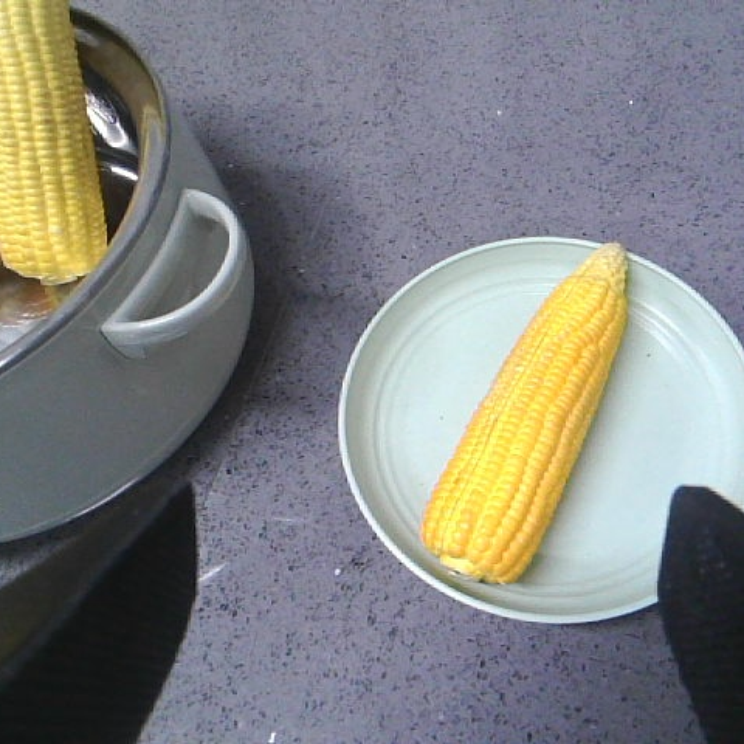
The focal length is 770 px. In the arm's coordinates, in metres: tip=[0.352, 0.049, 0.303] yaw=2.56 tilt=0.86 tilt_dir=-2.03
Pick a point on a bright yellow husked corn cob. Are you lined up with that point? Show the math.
Bright yellow husked corn cob: pixel (502, 481)
Going straight down, the gripper lands at: (500, 676)
Offset right in the image ≈ 0.005 m
Offset up in the image ≈ 0.073 m
Image right, in the arm's axes = (cos(yaw), sin(yaw)) = (cos(2.56), sin(2.56)) = (-0.836, 0.549)
Image up, in the arm's axes = (-sin(yaw), cos(yaw)) = (-0.549, -0.836)
Move = offset right * image right + offset up * image up = 0.005 * (-0.836, 0.549) + 0.073 * (-0.549, -0.836) = (-0.044, -0.058) m
Goal = tip + move = (0.352, 0.049) + (-0.044, -0.058) = (0.308, -0.009) m
Distance to move = sqrt((-0.044)^2 + (-0.058)^2) = 0.073 m
Lined up (within 0.02 m)? 0.073 >= 0.02, so no
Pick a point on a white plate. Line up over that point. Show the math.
White plate: pixel (681, 419)
Going straight down, the gripper lands at: (500, 676)
Offset right in the image ≈ 0.090 m
Offset up in the image ≈ 0.114 m
Image right, in the arm's axes = (cos(yaw), sin(yaw)) = (cos(2.56), sin(2.56)) = (-0.836, 0.549)
Image up, in the arm's axes = (-sin(yaw), cos(yaw)) = (-0.549, -0.836)
Move = offset right * image right + offset up * image up = 0.090 * (-0.836, 0.549) + 0.114 * (-0.549, -0.836) = (-0.138, -0.046) m
Goal = tip + move = (0.352, 0.049) + (-0.138, -0.046) = (0.214, 0.003) m
Distance to move = sqrt((-0.138)^2 + (-0.046)^2) = 0.145 m
Already lined up (within 0.02 m)? 0.145 >= 0.02, so no
